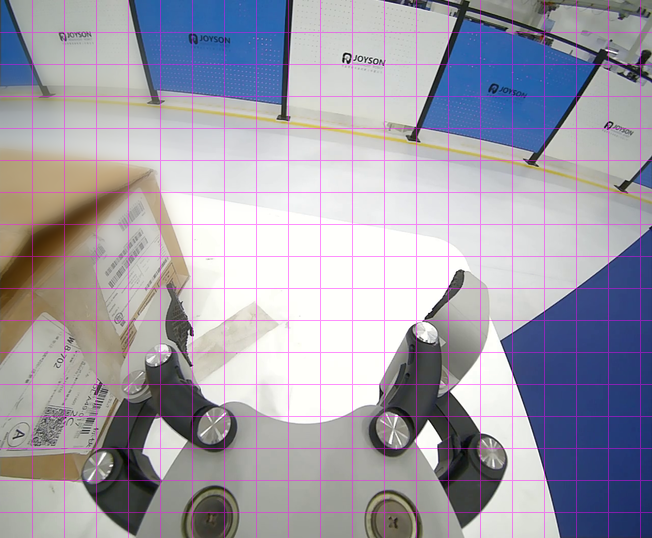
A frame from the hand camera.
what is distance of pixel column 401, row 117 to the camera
2.49 m
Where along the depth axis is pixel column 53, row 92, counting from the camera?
2.49 m
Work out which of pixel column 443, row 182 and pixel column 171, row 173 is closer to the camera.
pixel column 171, row 173
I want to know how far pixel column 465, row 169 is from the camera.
2.34 m
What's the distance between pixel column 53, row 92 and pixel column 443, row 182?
4.25 m
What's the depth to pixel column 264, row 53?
2.19 m
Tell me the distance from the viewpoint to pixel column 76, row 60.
2.28 m
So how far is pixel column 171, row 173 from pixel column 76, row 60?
2.20 m
